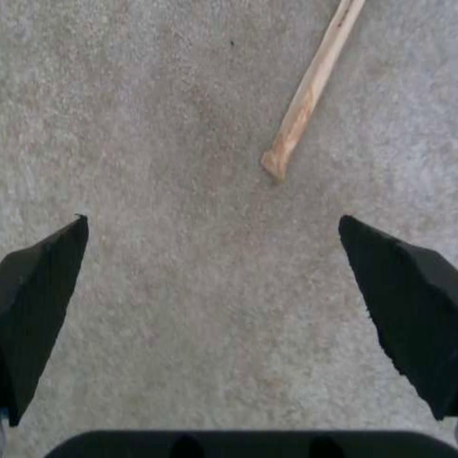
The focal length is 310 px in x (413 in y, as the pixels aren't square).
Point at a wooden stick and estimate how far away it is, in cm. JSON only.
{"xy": [312, 88], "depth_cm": 25.7}
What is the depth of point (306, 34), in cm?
25.9
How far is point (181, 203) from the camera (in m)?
0.276
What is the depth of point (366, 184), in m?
0.267
